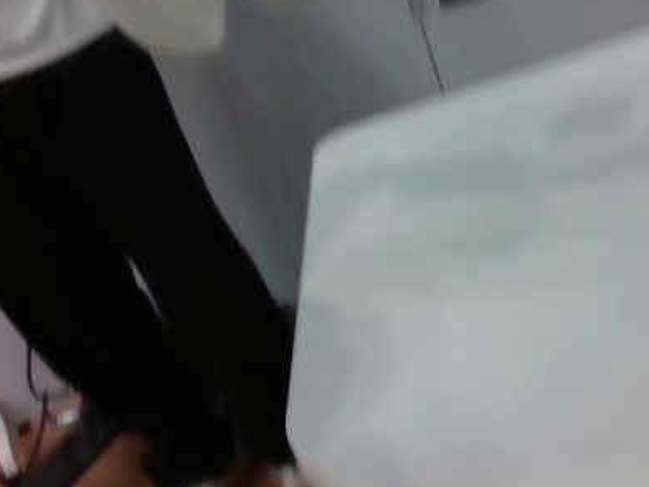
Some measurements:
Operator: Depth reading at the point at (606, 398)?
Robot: 44 centimeters.
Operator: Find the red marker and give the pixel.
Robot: Not in view.
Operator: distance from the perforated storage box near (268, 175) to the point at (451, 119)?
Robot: Not in view.
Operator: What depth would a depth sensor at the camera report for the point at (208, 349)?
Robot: 146 centimeters.
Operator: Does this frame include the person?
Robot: Yes.
